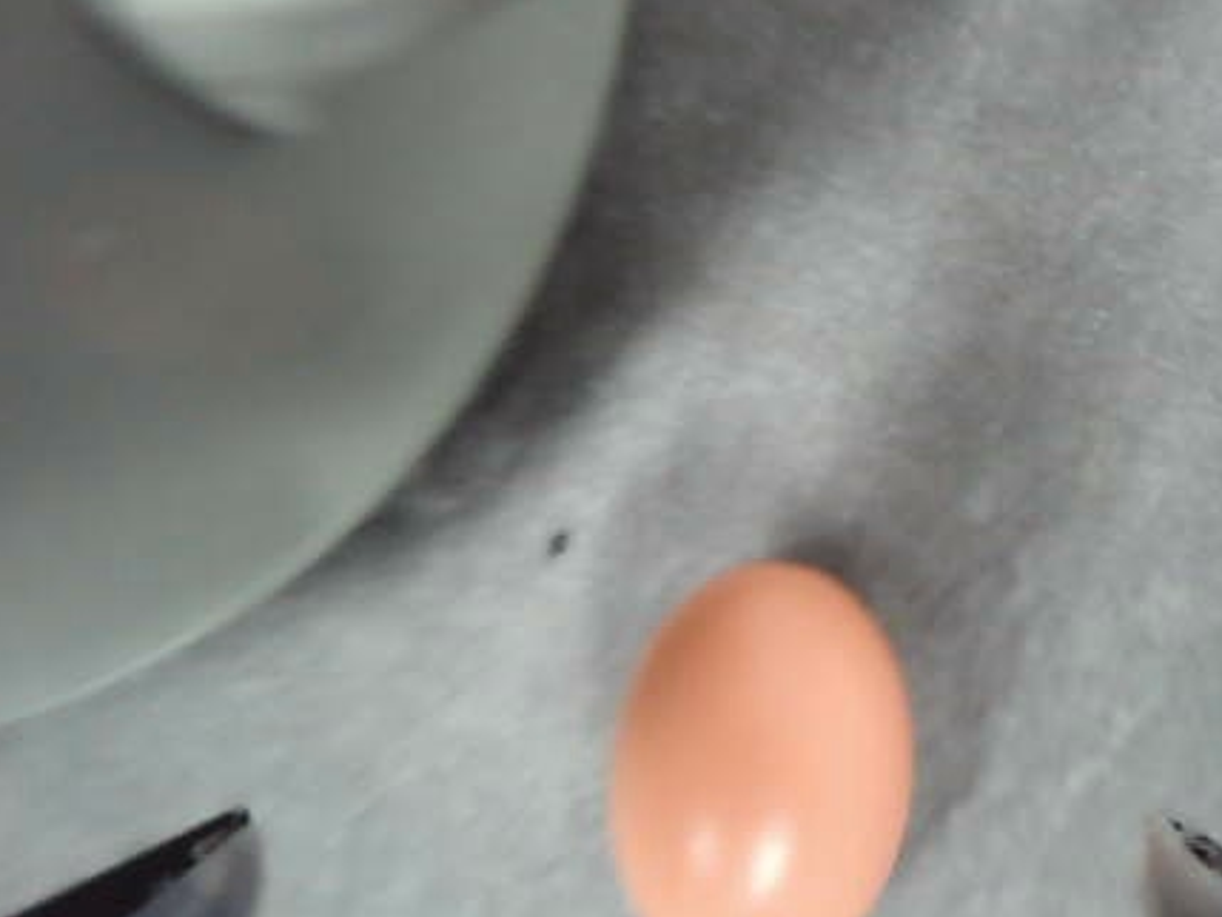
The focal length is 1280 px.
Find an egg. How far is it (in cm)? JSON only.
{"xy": [761, 773], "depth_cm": 16.9}
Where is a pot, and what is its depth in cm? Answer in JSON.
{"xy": [138, 291], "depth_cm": 12.1}
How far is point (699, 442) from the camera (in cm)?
21.1
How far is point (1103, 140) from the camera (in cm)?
20.5
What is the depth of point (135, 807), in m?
0.22
